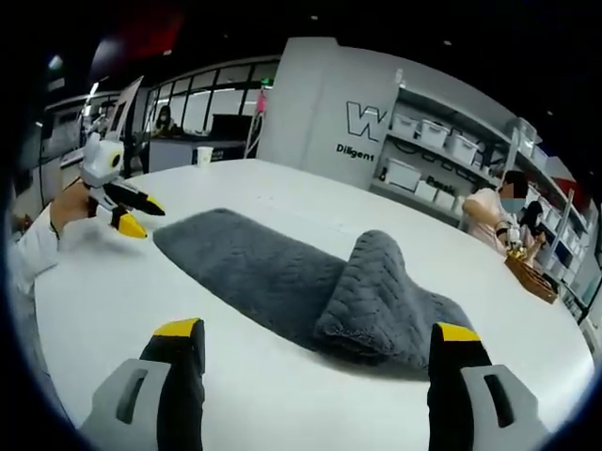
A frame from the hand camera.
Tell me the distance between the camera and point (332, 101). Give it in metres. Format: JSON
=> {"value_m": 2.30}
Tell me the distance between the hump @ (381, 296) and the paper cup @ (204, 155). Give it in metres. Format: JSON
=> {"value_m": 0.83}
hey which is further back, point (207, 125) or point (400, 94)
Format: JSON
=> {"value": "point (207, 125)"}
Find the depth of the hump @ (381, 296). Give it in metres. Format: JSON
=> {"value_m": 0.19}
How far back from the lens is the paper cup @ (204, 155) (metres)? Format: JSON
=> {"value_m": 0.71}
Less than 3 meters between the lens and point (395, 132)? Format: JSON
=> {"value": true}
